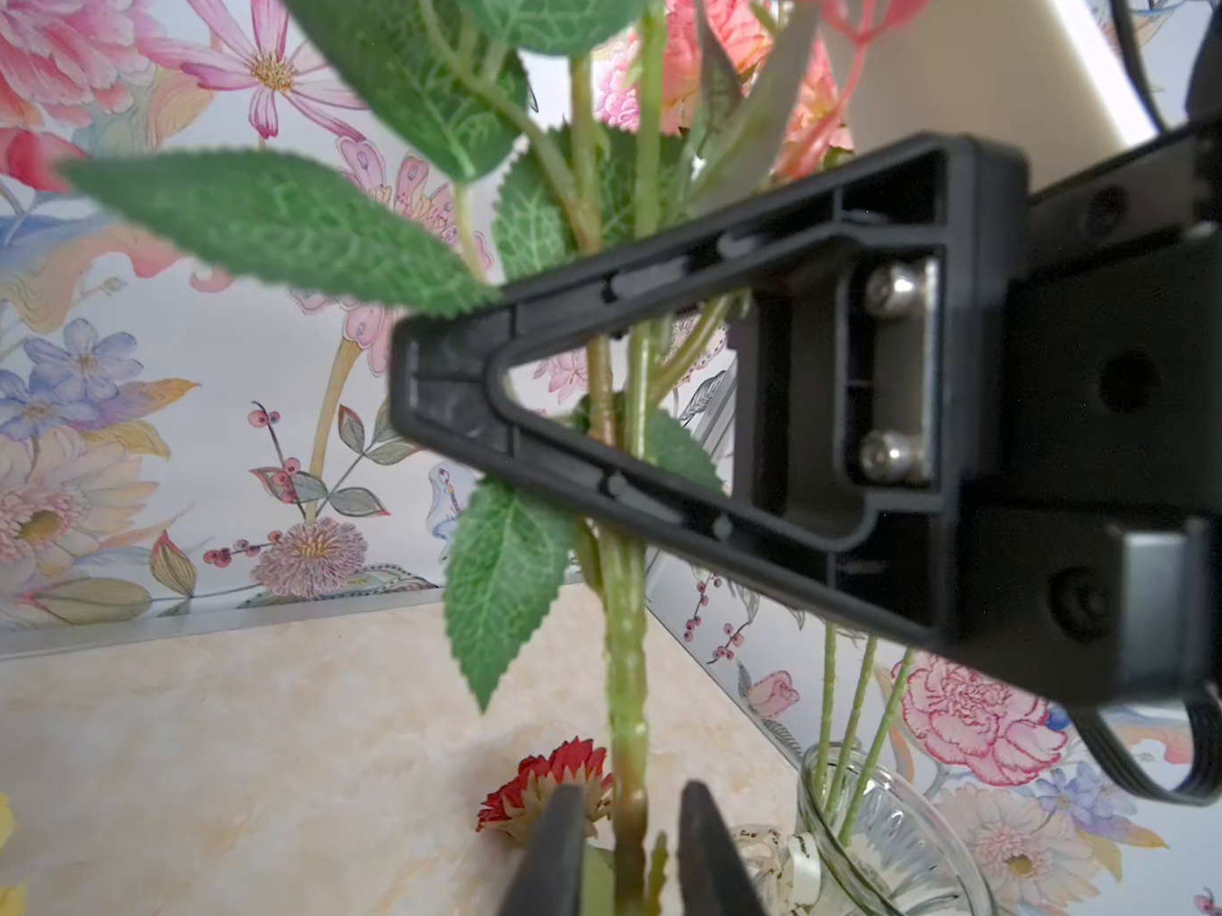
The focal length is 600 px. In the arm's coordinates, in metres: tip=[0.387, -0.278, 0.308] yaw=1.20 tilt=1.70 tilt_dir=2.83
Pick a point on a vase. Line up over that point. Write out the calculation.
Vase: at (880, 904)
Where the gripper would land: (633, 817)
Error right in the image ≈ 0.153 m
Error up in the image ≈ 0.096 m, ignoring height (the point only appears below the landing spot because of the viewpoint)
Image right, in the arm's axes = (cos(yaw), sin(yaw)) = (cos(1.20), sin(1.20)) = (0.362, 0.932)
Image up, in the arm's axes = (-sin(yaw), cos(yaw)) = (-0.932, 0.362)
Move = error right × image right + error up × image up = 0.153 × (0.362, 0.932) + 0.096 × (-0.932, 0.362) = (-0.034, 0.177) m
Target = tip + move = (0.387, -0.278) + (-0.034, 0.177) = (0.353, -0.101) m
Distance to move = √((-0.034)² + 0.177²) = 0.180 m
Already lined up (within 0.02 m)? 0.180 ≥ 0.02, so no
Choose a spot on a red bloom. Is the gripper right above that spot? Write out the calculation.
Red bloom: at (519, 801)
Where the gripper would land: (633, 817)
Error right in the image ≈ 0.042 m, ignoring height (the point only appears left of the landing spot because of the viewpoint)
Error up in the image ≈ 0.234 m
Image right, in the arm's axes = (cos(yaw), sin(yaw)) = (cos(1.20), sin(1.20)) = (0.362, 0.932)
Image up, in the arm's axes = (-sin(yaw), cos(yaw)) = (-0.932, 0.362)
Move = error right × image right + error up × image up = 0.042 × (0.362, 0.932) + 0.234 × (-0.932, 0.362) = (-0.203, 0.124) m
Target = tip + move = (0.387, -0.278) + (-0.203, 0.124) = (0.184, -0.154) m
Distance to move = √((-0.203)² + 0.124²) = 0.238 m
Lined up (within 0.02 m)? 0.238 ≥ 0.02, so no
